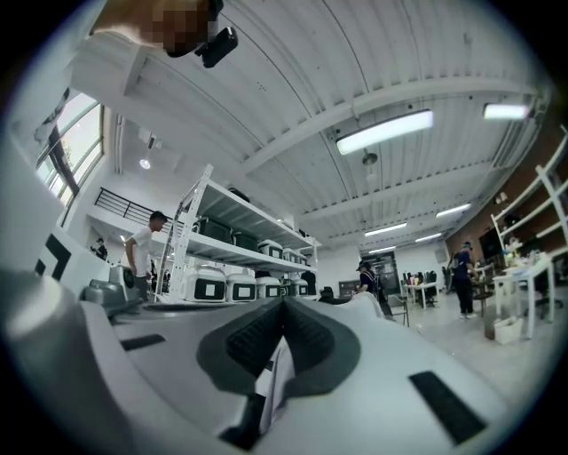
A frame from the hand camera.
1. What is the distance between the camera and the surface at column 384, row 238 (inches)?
184.3in
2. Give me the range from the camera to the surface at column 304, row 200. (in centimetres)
289.6cm
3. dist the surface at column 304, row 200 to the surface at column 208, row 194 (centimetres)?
219.7cm
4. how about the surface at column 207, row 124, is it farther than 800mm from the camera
yes
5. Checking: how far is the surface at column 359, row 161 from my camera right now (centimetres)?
184.2cm
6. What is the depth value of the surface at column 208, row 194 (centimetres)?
101.0cm
